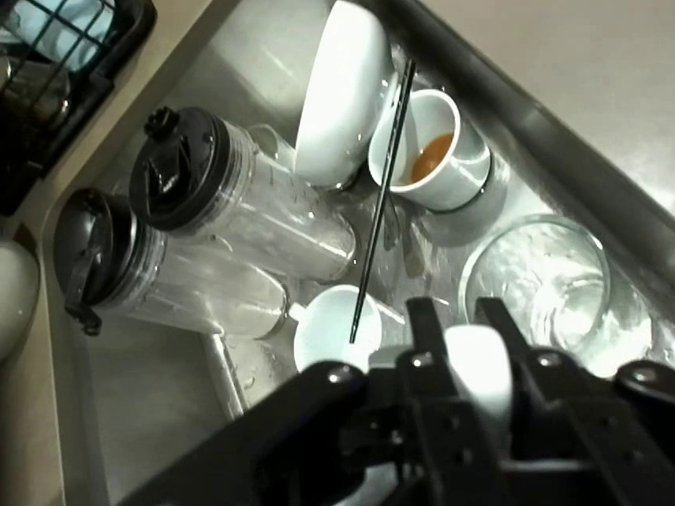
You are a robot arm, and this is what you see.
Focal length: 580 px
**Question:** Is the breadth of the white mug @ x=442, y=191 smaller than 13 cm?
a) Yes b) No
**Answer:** a) Yes

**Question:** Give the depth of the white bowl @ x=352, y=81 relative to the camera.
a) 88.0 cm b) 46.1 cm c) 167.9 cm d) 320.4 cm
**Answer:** b) 46.1 cm

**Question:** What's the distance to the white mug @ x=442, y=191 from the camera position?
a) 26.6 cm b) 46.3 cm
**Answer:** b) 46.3 cm

